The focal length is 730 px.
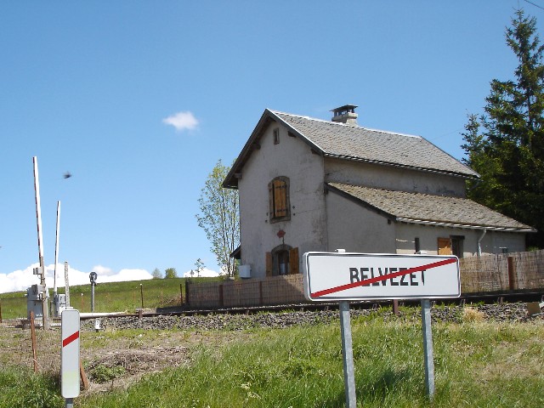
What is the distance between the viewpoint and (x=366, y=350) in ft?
31.6

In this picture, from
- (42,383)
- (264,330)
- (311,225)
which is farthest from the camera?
(311,225)

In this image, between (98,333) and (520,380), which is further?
(98,333)

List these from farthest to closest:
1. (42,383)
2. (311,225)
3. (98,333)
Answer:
(311,225) > (98,333) > (42,383)

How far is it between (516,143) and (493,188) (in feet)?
11.2

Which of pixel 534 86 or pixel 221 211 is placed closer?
pixel 534 86

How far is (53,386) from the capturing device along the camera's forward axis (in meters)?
10.8

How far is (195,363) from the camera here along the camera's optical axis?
1018 cm

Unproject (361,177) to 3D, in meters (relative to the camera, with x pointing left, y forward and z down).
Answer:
(-4.03, 32.59, -1.20)

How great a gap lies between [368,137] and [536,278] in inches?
556

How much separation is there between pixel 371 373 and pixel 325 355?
6.60ft

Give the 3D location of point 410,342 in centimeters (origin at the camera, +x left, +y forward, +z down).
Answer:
(-187, 976, 187)

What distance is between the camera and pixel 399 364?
8.49 metres

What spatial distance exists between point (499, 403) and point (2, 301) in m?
59.1

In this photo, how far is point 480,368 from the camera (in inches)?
336

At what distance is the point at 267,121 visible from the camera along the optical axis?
33.8 m

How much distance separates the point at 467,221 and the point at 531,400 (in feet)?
79.7

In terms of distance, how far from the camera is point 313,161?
31.6 metres

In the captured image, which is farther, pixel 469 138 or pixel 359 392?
pixel 469 138

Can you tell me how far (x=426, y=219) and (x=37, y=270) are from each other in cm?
1486

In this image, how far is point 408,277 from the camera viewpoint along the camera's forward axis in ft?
23.0

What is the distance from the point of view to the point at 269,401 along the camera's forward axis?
7996 mm

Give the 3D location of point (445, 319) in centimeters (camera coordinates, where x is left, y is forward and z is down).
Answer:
(-337, 1405, 223)
